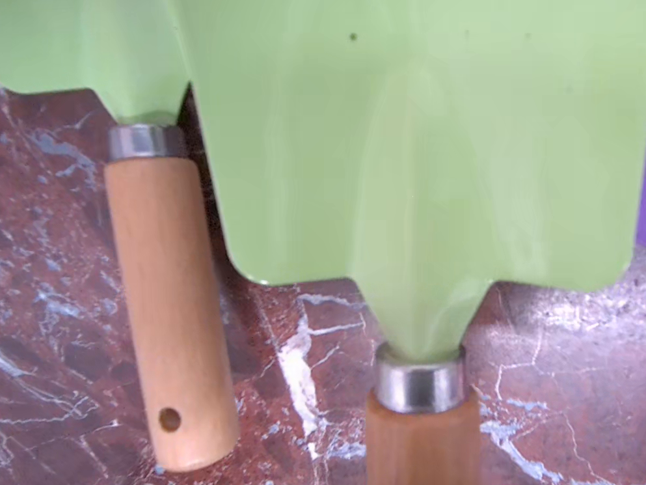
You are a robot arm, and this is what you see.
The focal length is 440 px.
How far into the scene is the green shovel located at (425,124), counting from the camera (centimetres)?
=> The green shovel located at (425,124) sits about 7.2 cm away.
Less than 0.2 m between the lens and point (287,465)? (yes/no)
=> Yes
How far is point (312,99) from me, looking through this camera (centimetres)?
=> The depth is 7.8 cm.
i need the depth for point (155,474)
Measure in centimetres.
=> Somewhere near 19.5 cm.
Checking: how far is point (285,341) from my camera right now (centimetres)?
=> I'd estimate 15.2 cm.
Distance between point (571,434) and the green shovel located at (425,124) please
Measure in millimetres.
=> About 114 mm.
